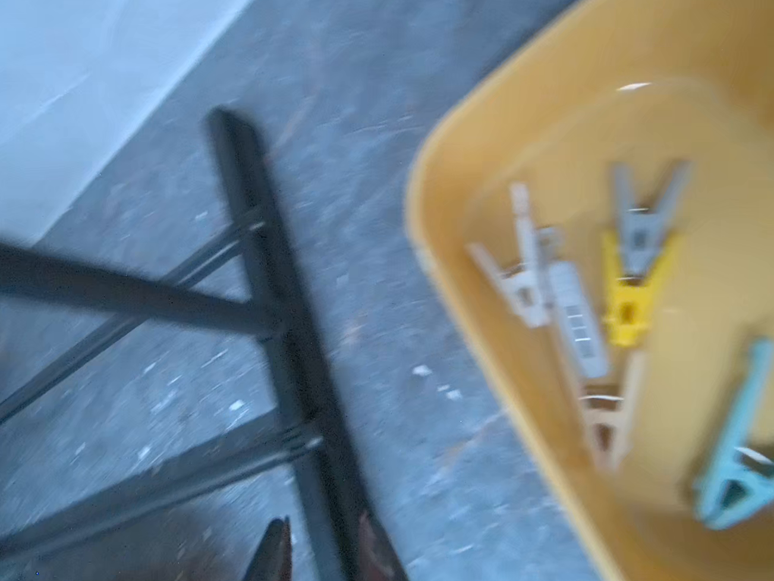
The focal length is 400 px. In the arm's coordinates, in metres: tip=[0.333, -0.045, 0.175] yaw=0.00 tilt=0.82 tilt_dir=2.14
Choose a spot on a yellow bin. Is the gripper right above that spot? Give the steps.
Yellow bin: at (731, 62)
Spot straight below the gripper: (331, 537)
Gap right in the picture: about 0.132 m
Gap up in the picture: about 0.173 m
Picture right, in the arm's axes = (cos(yaw), sin(yaw)) = (cos(0.00), sin(0.00)) = (1.000, 0.000)
Picture up, in the arm's axes = (-sin(yaw), cos(yaw)) = (0.000, 1.000)
Move = gap right * picture right + gap up * picture up = 0.132 * (1.000, 0.000) + 0.173 * (0.000, 1.000) = (0.132, 0.173) m
New position = tip + move = (0.333, -0.045) + (0.132, 0.173) = (0.465, 0.128) m
Length of the move = sqrt(0.132^2 + 0.173^2) = 0.218 m
Lined up (within 0.02 m)? 0.218 >= 0.02, so no
